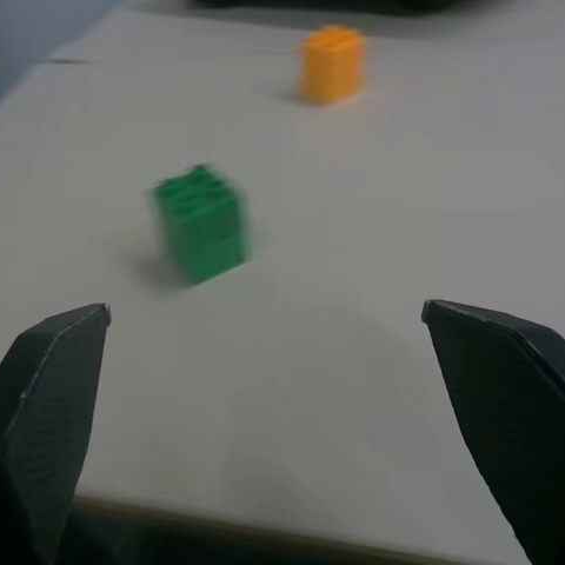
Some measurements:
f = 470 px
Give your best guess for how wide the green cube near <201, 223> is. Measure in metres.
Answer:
0.040 m
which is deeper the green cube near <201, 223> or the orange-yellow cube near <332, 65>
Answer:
the orange-yellow cube
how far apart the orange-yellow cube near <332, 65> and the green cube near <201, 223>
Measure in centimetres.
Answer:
19.5 cm
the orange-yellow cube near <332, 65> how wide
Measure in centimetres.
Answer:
4.4 cm
